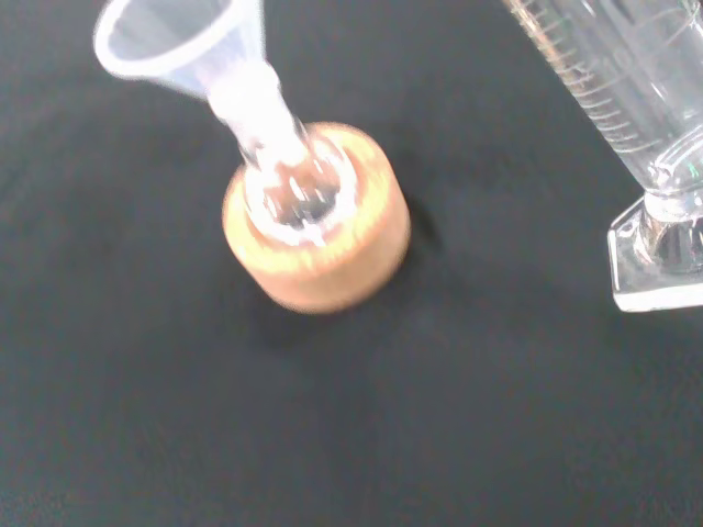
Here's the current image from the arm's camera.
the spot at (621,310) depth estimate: 30 cm
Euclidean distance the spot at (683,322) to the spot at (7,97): 49 cm
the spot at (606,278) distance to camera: 31 cm
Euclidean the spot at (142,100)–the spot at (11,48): 17 cm
